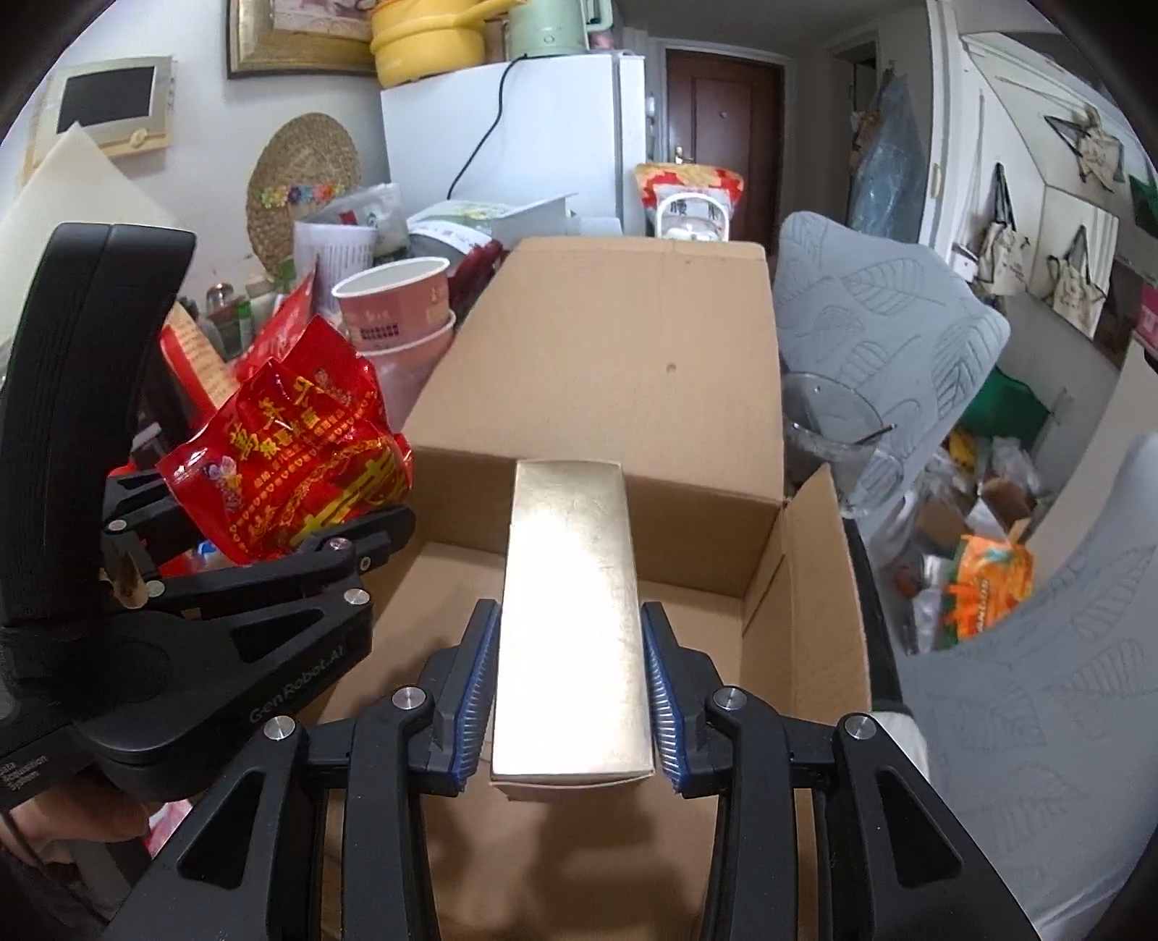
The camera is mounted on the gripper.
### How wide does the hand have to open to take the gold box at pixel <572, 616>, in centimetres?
3.4 cm

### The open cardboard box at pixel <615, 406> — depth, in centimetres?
25.1 cm

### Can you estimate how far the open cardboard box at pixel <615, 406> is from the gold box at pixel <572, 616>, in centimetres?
16.7 cm

